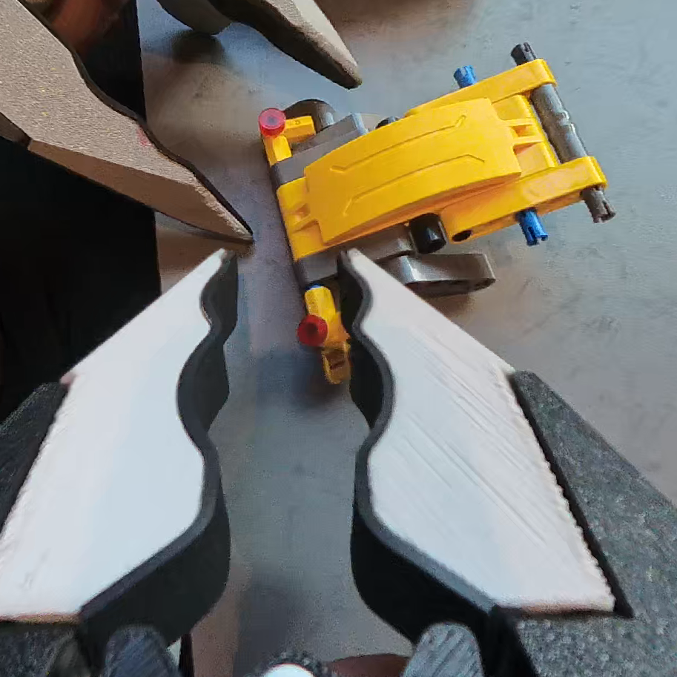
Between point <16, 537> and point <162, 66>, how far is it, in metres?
0.182 metres
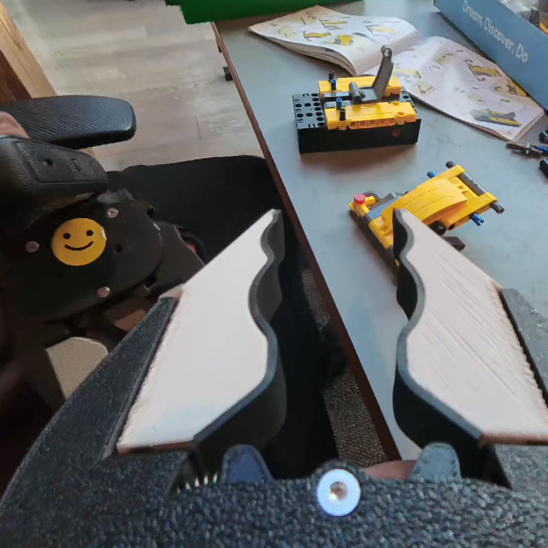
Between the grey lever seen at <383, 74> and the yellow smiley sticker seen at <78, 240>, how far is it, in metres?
0.246 metres
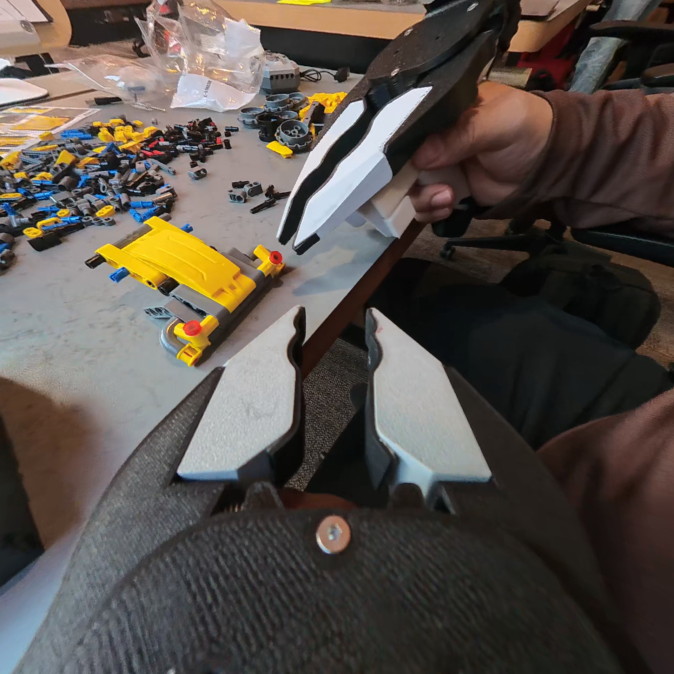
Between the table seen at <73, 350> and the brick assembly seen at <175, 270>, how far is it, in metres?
0.071 metres
